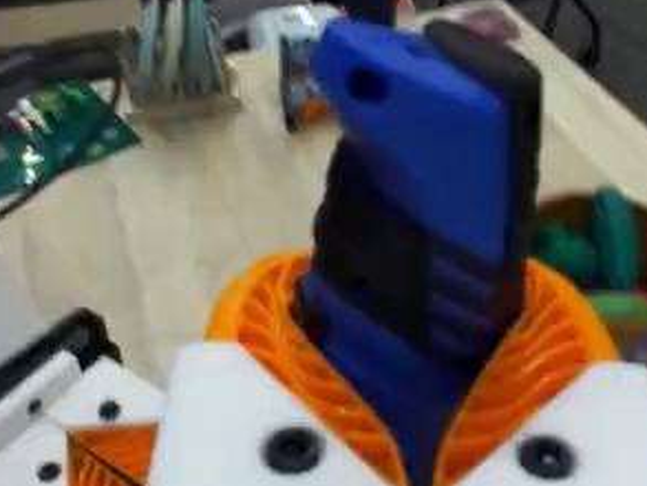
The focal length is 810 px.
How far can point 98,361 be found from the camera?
41.9 cm

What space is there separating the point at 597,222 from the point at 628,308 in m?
0.089

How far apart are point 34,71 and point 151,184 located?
0.461 metres

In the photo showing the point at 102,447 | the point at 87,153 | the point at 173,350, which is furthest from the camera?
the point at 87,153

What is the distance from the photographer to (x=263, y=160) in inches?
35.14

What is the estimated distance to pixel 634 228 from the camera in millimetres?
597

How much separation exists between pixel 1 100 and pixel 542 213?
0.394 metres

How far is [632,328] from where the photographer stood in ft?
1.738

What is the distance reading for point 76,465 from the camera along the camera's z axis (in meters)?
0.368

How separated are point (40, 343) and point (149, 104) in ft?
1.880

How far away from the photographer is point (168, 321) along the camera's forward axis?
710 millimetres

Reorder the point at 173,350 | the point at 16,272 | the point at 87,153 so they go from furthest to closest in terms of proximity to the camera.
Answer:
the point at 87,153 > the point at 16,272 > the point at 173,350

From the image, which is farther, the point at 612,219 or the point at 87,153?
the point at 87,153

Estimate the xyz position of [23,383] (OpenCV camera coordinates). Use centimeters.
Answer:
(-14.0, 6.6, 39.4)

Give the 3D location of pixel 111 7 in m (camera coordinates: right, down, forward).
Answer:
(-0.311, -0.350, 1.243)

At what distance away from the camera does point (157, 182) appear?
0.872 m

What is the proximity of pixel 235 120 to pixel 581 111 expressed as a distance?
1.335ft

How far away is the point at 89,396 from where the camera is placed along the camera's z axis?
400 mm

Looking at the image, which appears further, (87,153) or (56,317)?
(87,153)

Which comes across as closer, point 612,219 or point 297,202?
point 612,219

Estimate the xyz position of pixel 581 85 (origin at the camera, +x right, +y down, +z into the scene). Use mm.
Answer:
(319, -196, 973)

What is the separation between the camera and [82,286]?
0.753 m

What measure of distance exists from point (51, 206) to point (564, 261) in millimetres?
526
